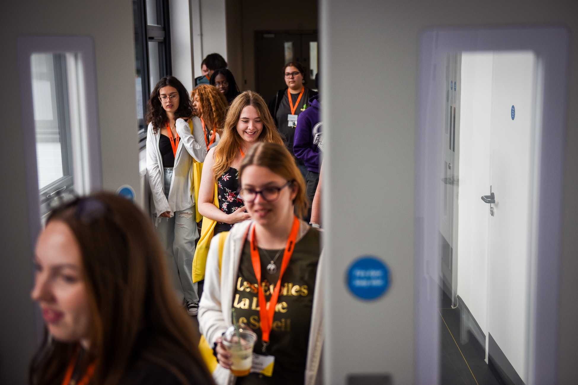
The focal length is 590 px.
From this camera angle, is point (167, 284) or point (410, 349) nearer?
point (167, 284)

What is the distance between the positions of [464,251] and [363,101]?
9.06ft

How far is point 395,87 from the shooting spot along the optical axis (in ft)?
5.06

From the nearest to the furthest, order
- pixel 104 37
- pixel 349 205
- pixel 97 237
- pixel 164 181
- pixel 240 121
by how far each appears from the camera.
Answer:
pixel 97 237 → pixel 349 205 → pixel 104 37 → pixel 240 121 → pixel 164 181

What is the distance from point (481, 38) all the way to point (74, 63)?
1217 mm

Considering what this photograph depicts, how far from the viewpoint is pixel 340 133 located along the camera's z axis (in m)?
1.53

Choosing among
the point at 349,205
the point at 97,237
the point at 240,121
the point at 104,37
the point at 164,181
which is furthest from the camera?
the point at 164,181

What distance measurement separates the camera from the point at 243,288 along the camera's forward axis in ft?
6.72

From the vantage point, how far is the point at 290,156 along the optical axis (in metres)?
2.21

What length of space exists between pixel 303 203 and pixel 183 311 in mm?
952

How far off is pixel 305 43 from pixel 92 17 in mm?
10051

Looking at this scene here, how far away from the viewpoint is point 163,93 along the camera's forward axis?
443cm

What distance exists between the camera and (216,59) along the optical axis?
6.64 metres

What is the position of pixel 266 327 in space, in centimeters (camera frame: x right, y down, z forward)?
(-7, 45, 198)

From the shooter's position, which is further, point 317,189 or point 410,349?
point 317,189

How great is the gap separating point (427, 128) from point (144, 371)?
3.02 ft

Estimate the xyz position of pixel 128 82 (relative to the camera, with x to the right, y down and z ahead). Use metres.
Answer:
(-0.56, -0.38, 2.04)

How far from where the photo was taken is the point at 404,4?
4.98ft

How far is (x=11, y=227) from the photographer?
5.82 ft

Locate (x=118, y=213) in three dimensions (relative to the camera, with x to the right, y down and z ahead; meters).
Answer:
(-0.38, 0.05, 1.32)

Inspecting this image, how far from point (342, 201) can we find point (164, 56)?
6.26m

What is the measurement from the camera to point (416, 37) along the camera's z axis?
60.2 inches

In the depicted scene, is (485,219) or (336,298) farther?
(485,219)
